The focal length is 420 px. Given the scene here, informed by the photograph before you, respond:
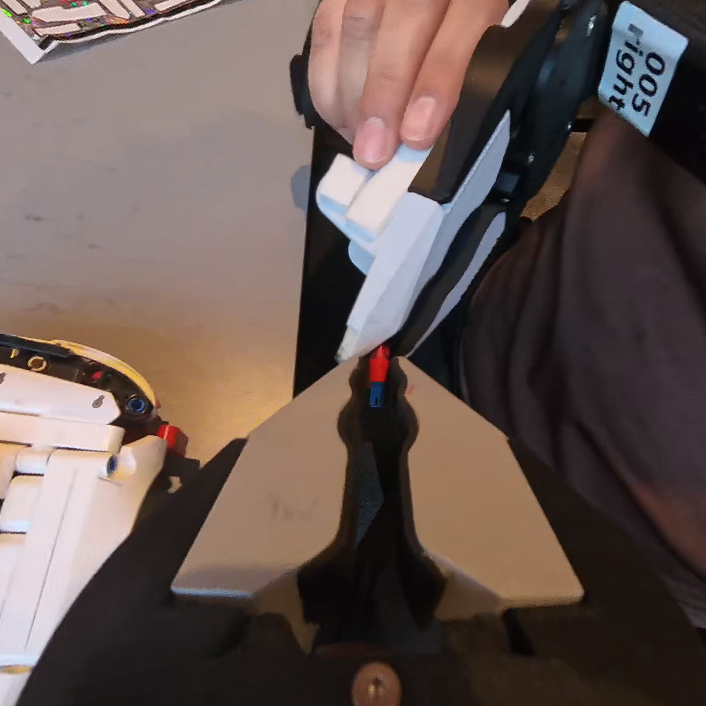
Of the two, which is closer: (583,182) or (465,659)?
(465,659)

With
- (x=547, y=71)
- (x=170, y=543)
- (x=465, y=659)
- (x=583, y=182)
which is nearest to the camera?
(x=465, y=659)

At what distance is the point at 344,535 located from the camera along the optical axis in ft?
0.23

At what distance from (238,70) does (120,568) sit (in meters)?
0.32

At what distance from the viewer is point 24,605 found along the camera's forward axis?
0.11 metres

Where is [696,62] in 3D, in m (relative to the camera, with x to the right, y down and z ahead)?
(0.115, -0.095, 0.143)

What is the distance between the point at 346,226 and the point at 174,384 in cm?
11.4

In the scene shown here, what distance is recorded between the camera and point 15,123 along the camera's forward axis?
0.25 meters

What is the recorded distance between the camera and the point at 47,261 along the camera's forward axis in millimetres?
225

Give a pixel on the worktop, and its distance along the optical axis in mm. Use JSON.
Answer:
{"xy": [99, 161], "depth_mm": 254}

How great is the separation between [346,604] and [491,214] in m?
0.25

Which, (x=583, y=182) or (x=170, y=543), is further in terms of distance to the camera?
(x=583, y=182)

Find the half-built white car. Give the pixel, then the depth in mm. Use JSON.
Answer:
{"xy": [18, 429], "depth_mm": 127}

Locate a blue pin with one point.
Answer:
(374, 394)

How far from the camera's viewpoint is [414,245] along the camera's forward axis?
14.5 centimetres

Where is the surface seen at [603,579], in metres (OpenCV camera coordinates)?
(0.040, 0.036, 0.060)

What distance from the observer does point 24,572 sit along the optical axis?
111 mm

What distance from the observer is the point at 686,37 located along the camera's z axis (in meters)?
0.14

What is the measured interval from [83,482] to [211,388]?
9.3 cm

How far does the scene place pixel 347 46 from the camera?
0.574 ft
